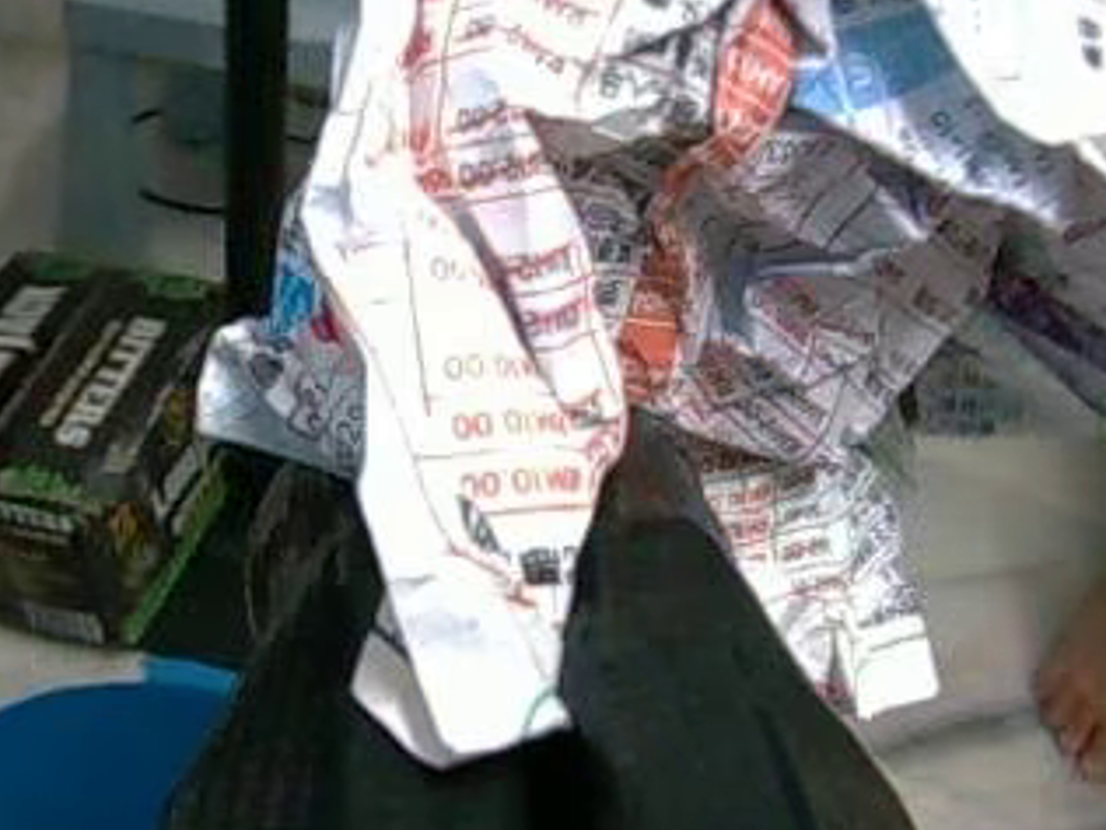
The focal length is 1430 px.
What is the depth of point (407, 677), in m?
0.06
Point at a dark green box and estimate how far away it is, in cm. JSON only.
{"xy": [43, 474], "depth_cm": 90.1}
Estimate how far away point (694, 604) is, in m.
0.07
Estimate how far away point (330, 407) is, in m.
0.08
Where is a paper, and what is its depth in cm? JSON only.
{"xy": [743, 82], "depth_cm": 8.7}
